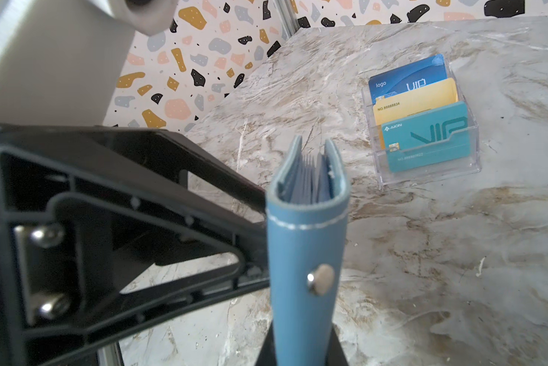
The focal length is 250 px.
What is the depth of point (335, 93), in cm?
45.9
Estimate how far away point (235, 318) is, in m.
0.273
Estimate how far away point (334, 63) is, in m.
0.530
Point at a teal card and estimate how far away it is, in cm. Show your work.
Position in the image: (423, 138)
Edge pixels: (422, 112), (434, 163)
Size in the image = √((434 − 422)² + (163 − 112)²) = 52 px
Actual size ≈ 5.5 cm
Depth = focal length × actual size ÷ size in the image = 250 × 5.5 ÷ 52 = 26.4 cm
